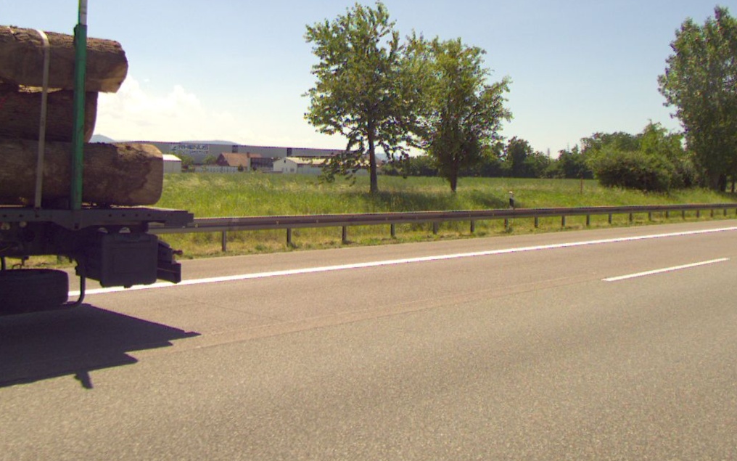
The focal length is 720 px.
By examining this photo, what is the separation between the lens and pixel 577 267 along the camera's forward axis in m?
13.6

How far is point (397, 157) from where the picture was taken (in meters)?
29.8

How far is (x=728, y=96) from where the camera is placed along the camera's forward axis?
57883 millimetres

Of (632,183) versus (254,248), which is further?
(632,183)

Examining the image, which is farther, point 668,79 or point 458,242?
point 668,79

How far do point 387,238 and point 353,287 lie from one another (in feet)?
28.7

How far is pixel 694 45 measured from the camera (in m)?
56.6

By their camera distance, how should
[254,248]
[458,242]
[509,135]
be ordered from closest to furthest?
[254,248]
[458,242]
[509,135]

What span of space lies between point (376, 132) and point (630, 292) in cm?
1915

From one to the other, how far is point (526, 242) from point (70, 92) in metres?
14.1

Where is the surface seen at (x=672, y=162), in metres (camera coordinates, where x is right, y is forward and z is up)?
(17.70, 46.08, 3.94)

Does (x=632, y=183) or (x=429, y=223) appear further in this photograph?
(x=632, y=183)

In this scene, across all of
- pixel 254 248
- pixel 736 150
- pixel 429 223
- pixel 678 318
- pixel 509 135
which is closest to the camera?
pixel 678 318

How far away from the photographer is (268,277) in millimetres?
11106

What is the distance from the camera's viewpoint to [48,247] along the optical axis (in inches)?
268

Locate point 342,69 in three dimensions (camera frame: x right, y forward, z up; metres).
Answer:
(-1.05, 28.24, 6.09)

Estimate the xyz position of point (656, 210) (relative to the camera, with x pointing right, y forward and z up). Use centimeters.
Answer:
(1240, 3415, 95)

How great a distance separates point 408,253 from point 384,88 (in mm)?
11404

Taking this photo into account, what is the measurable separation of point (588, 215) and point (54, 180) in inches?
1148

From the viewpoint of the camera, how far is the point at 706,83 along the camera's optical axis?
5508 cm

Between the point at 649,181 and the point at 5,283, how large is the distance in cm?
4449

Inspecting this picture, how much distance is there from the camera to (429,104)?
28.7 meters

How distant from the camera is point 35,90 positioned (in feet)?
21.5
